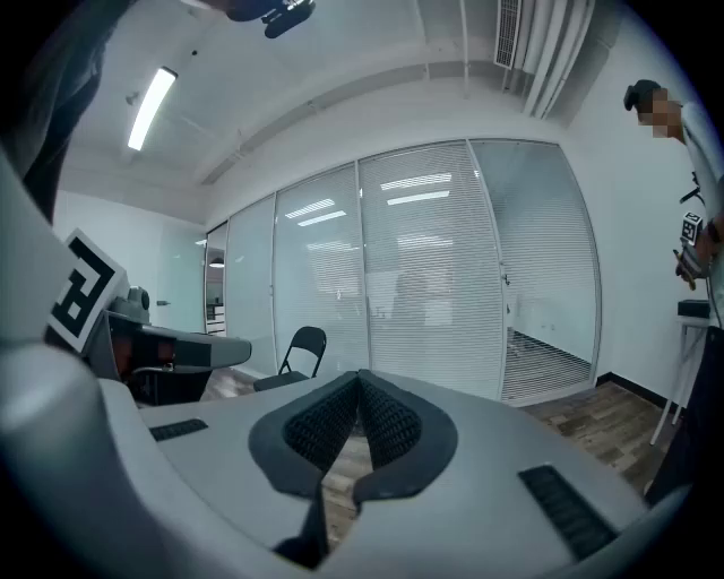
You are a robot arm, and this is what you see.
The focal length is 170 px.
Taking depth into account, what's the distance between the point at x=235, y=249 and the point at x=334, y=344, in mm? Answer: approx. 1960 mm
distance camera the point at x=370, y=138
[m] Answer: approx. 1.513 m
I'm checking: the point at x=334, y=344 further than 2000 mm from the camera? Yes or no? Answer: no
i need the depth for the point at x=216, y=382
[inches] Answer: approx. 64.6 in
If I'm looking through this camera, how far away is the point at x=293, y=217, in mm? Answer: approx. 1758 mm
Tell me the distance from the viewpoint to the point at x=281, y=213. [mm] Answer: approx. 1833 mm
